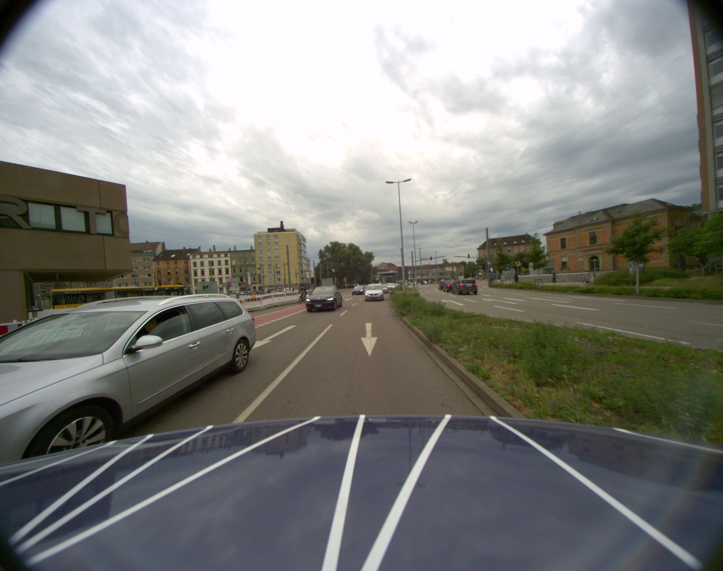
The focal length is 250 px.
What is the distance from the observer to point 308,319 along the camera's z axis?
13.6 meters

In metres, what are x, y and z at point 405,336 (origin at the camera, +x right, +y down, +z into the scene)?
(1.46, 1.64, 8.59)

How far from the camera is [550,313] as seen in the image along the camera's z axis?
11647 mm

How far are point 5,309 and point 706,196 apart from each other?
60590 millimetres

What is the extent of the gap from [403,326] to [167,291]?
1535 inches

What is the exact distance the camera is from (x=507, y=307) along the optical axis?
14.7 m

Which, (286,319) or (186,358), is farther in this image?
(286,319)

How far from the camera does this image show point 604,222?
161 ft

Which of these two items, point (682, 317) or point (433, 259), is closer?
point (682, 317)

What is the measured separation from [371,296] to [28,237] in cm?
2081

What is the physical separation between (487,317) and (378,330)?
4937mm

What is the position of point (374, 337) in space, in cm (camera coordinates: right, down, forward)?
(41, 167, 866)

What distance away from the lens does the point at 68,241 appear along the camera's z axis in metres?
12.2

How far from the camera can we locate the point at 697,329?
24.2ft

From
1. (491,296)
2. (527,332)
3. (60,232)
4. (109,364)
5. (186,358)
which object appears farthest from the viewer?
(491,296)

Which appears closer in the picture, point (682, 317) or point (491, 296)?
point (682, 317)

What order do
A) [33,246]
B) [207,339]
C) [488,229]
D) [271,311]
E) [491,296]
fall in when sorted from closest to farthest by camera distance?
[207,339] < [33,246] < [271,311] < [491,296] < [488,229]

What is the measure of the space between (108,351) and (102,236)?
14.2 meters

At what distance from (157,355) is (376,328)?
319 inches

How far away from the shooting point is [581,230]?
174ft

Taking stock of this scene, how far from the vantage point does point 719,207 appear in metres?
29.6

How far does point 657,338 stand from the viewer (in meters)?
6.52

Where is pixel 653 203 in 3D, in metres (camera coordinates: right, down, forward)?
(50.85, -14.89, 44.44)
